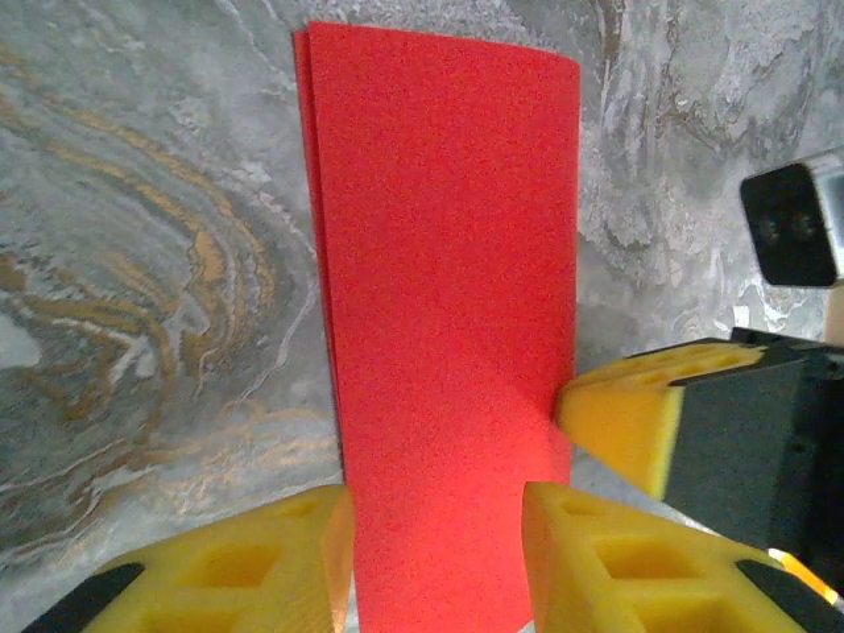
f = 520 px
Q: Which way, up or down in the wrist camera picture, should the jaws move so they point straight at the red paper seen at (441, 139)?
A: up
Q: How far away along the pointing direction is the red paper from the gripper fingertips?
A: 7.3 cm
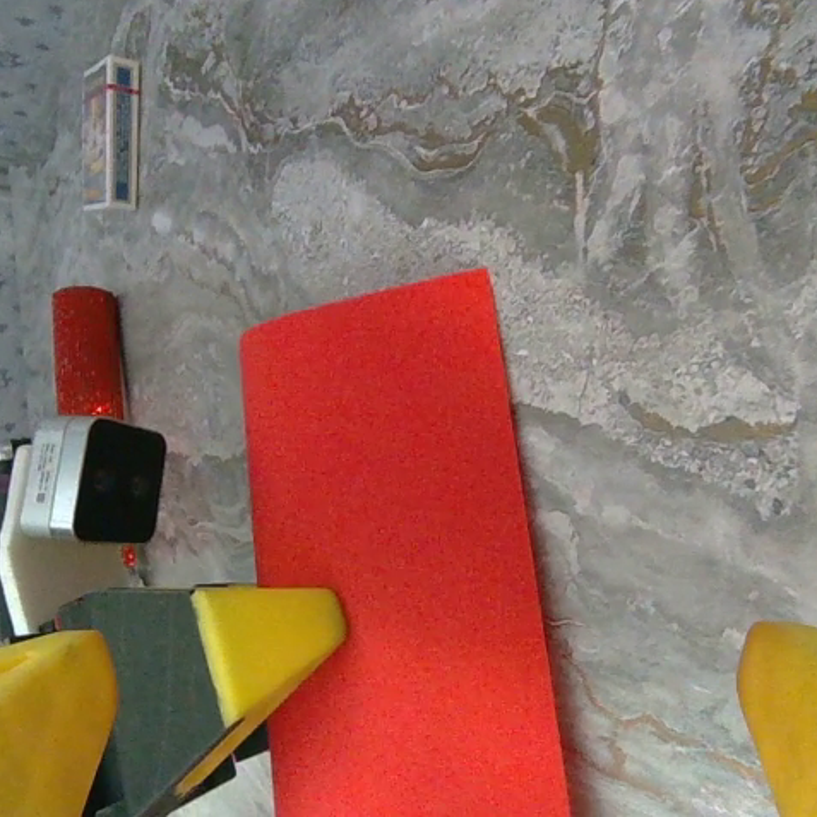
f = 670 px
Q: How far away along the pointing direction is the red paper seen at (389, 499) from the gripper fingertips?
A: 9.2 cm
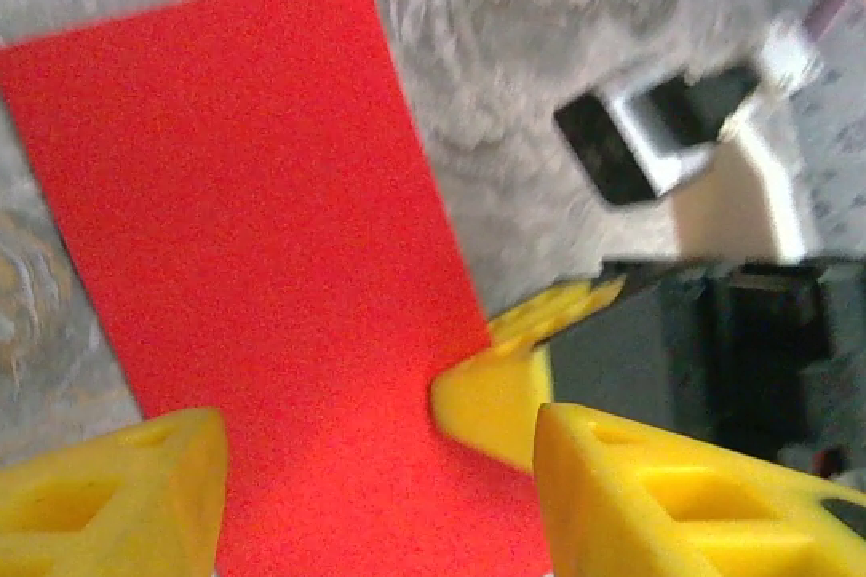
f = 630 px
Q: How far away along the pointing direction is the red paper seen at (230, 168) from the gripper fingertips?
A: 8.9 cm
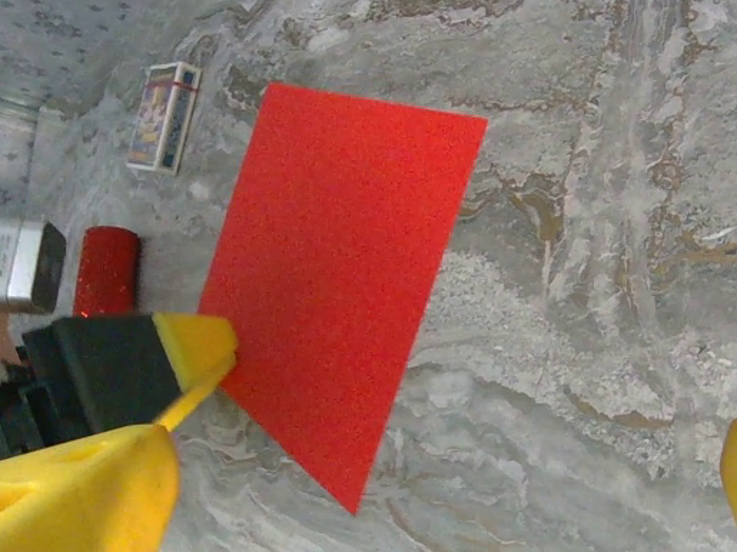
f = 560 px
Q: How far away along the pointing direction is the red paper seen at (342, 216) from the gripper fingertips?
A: 21.3 cm
